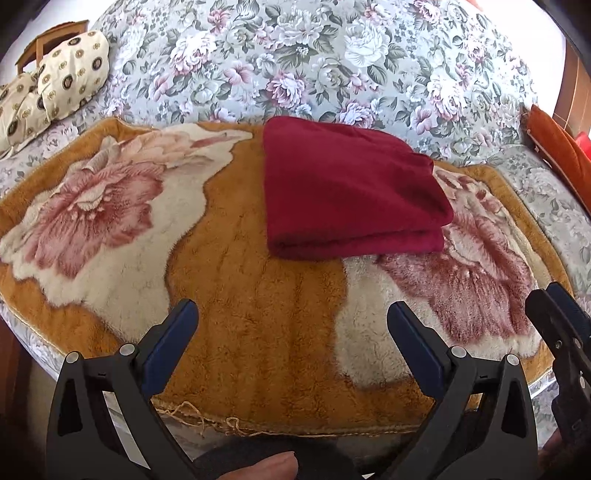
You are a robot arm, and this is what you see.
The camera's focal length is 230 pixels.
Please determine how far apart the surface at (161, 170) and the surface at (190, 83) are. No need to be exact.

approx 27 cm

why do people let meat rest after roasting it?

resting helps the meat hold on to its juices when it's sliced.

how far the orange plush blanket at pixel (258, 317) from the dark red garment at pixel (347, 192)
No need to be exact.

Close to 13 cm.

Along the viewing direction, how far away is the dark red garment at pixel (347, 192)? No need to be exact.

Looks like 19 cm.

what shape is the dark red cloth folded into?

it's folded into a rough rectangle with soft, rounded corners.

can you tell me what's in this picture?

a folded dark red cloth sits on a golden-brown plush blanket with big flowers, spread over floral fabric, with black gripper jaws in the foreground.

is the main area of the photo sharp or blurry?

fairly sharp

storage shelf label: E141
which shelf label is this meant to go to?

shelf E141

